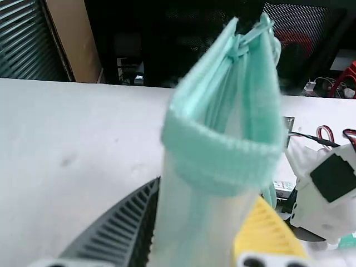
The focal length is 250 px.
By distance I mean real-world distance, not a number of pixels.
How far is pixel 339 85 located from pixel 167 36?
1.55 metres

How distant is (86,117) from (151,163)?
0.473 ft

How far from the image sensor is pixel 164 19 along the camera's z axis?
532 mm

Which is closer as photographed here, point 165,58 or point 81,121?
point 81,121

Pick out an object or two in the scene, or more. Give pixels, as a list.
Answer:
- pouch (222, 151)

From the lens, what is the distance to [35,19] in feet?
2.68

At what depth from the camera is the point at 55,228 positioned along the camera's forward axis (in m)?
0.26

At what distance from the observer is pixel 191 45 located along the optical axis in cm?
58.4

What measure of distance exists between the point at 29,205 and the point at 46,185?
0.03 m

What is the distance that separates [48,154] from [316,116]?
443 millimetres

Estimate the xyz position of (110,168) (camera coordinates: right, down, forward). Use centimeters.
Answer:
(-8.7, 4.5, 32.6)

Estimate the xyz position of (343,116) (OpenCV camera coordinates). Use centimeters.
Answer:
(30.6, -3.2, 46.6)

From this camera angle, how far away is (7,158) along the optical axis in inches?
12.77

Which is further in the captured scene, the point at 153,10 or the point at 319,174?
the point at 153,10

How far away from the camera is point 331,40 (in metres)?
0.54

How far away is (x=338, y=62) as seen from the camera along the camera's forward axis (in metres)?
1.80

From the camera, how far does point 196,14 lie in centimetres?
51.8

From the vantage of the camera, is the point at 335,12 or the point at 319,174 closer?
the point at 319,174
